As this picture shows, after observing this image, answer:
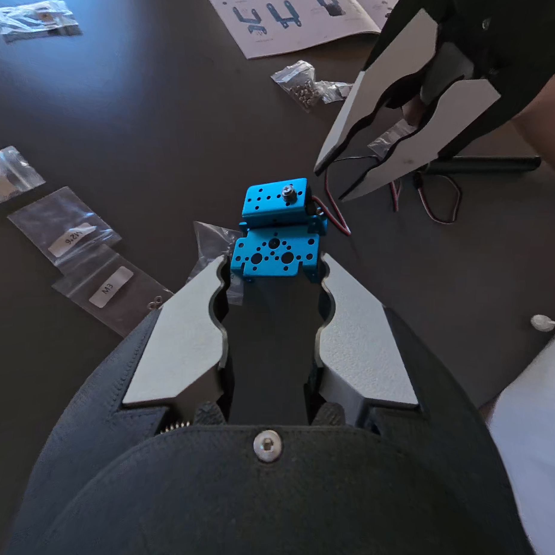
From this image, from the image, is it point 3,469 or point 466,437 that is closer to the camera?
point 466,437

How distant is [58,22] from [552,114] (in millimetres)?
455

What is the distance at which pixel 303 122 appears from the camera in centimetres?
24.7

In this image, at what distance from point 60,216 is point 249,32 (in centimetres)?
28.6

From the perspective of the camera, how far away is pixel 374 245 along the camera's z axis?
0.700ft

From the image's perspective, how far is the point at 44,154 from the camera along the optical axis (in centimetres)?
18.3

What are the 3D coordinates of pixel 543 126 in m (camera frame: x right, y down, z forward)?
(0.242, -0.137, 0.223)

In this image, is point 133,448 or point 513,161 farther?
point 513,161

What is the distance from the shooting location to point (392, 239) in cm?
21.9

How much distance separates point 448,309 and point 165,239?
23.6cm

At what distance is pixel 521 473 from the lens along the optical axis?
0.15m

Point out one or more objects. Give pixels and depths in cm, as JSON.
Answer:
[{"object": "dark table", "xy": [162, 120], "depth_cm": 21.4}, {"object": "screw", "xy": [288, 192], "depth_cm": 14.2}, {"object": "blue metal bracket assembly", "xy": [274, 248], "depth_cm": 15.6}, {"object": "dark rod", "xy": [486, 162], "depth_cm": 25.8}, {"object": "open instruction booklet", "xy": [299, 21], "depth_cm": 29.2}]

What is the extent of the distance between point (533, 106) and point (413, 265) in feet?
0.56

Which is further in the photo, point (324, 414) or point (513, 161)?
point (513, 161)

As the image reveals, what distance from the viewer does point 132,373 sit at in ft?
0.23

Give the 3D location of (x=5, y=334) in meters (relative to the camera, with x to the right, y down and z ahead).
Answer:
(-0.161, 0.034, 0.142)

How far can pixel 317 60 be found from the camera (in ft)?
0.93

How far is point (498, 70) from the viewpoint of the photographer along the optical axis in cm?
14.0
